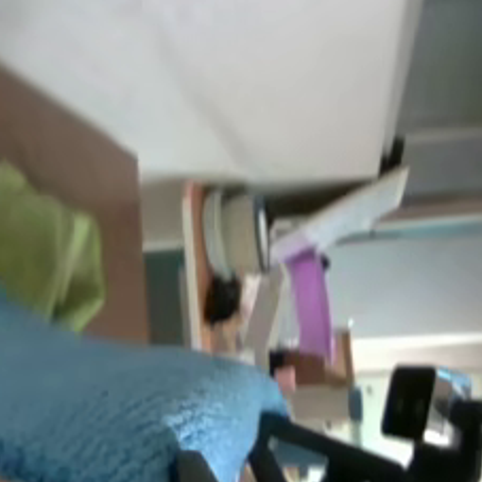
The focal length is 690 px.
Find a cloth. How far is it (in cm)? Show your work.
Pixel: (37, 238)
Opposite edges: (9, 294), (66, 207)
Size in pixels = √((66 − 9)² + (294 − 207)²) = 104 px
Actual size ≈ 8.9 cm
Depth = focal length × actual size / size in pixels = 690 × 8.9 / 104 = 59.0 cm
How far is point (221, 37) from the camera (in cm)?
67.1
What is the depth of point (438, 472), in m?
0.334
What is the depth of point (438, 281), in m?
3.187
